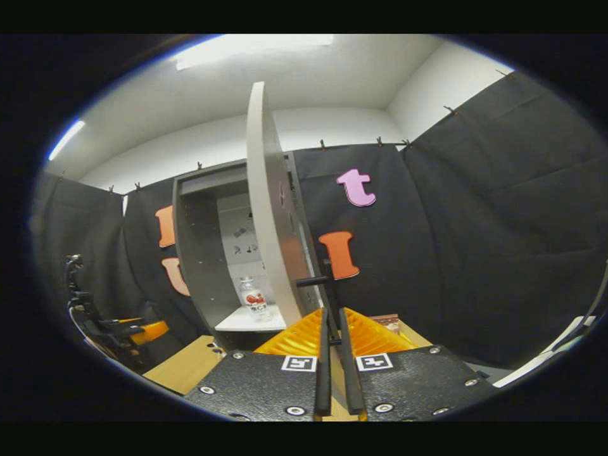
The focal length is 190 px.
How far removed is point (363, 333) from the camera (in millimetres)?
94

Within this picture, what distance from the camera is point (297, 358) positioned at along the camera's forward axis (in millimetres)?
66

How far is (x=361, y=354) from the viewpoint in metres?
0.071

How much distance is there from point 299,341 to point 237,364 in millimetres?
43

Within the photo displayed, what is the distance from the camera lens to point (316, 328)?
104mm

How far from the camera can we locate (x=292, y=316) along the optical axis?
131 mm

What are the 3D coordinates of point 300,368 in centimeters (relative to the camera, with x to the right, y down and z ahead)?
(-0.4, 6.5, 5.8)

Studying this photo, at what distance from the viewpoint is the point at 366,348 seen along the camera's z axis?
7.8cm

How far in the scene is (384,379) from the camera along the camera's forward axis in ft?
0.143

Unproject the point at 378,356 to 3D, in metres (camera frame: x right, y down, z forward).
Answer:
(0.031, 0.064, 0.061)

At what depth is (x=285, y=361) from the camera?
0.208 ft

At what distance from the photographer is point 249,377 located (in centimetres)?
4.9

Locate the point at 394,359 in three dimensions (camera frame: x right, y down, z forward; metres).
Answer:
(0.037, 0.064, 0.056)

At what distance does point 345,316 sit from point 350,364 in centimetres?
6.1
